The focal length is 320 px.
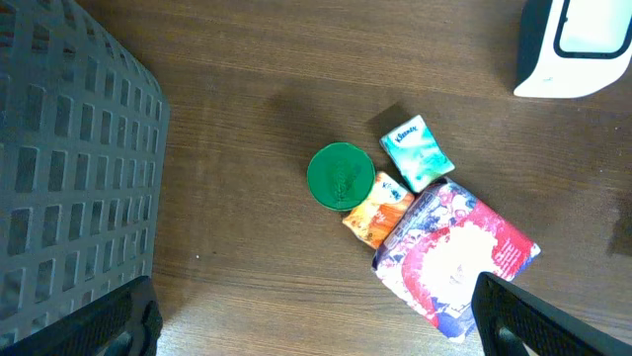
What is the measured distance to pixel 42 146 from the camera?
0.669ft

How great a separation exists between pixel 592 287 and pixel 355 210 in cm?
30.3

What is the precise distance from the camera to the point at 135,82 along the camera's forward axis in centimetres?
30.7

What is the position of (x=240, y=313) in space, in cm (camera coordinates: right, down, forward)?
(-9.5, 16.6, 39.3)

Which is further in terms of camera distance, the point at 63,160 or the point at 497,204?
the point at 497,204

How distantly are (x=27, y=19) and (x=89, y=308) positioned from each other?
202 millimetres

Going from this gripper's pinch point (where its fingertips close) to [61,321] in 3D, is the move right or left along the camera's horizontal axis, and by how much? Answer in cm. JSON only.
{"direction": "left", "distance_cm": 5.3}

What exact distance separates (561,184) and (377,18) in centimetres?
30.1

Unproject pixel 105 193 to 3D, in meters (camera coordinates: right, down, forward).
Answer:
(-0.186, 0.013, 0.279)

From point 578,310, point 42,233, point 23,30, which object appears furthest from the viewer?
point 578,310

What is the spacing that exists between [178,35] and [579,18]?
0.444 m

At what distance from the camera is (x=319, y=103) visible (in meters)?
0.396

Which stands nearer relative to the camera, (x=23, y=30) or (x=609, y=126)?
(x=23, y=30)

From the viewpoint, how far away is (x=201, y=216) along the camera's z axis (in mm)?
397

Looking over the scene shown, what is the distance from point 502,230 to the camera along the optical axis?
0.327 m

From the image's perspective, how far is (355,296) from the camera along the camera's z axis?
1.276ft

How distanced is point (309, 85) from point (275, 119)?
0.060 m

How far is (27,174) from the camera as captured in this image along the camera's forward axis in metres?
0.195

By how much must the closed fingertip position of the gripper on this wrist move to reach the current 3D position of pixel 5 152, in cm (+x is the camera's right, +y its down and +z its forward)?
(-17.4, -4.8, 8.3)

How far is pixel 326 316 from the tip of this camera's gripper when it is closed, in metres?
0.324

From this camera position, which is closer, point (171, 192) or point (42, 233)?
point (42, 233)

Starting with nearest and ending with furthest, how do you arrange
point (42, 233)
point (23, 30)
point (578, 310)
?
point (23, 30) < point (42, 233) < point (578, 310)

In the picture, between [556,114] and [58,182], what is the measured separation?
1.659 ft

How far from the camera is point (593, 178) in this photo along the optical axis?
0.382 m

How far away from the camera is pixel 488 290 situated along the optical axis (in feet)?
0.289

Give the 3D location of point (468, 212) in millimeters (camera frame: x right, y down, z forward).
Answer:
(156, 34, 330)

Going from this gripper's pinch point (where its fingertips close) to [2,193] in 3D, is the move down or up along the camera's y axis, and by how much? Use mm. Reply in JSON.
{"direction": "up", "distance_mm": 26}
